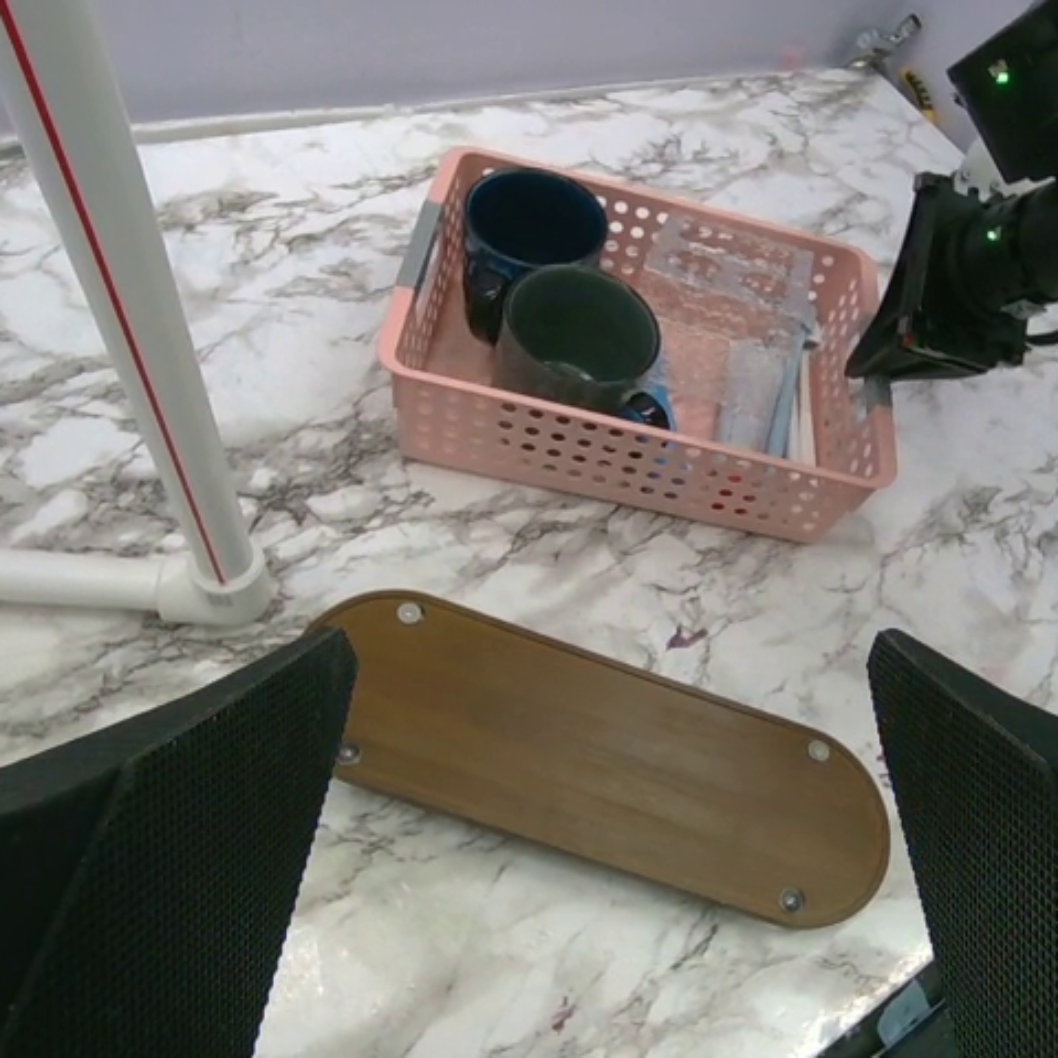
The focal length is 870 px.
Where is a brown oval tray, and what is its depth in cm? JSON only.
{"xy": [488, 721], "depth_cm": 41.8}
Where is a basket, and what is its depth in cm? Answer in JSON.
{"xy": [461, 424], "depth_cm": 48.1}
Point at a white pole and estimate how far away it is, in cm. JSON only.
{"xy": [47, 45], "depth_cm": 19.4}
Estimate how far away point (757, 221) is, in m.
0.588
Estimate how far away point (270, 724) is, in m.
0.117
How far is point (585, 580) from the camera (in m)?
0.504
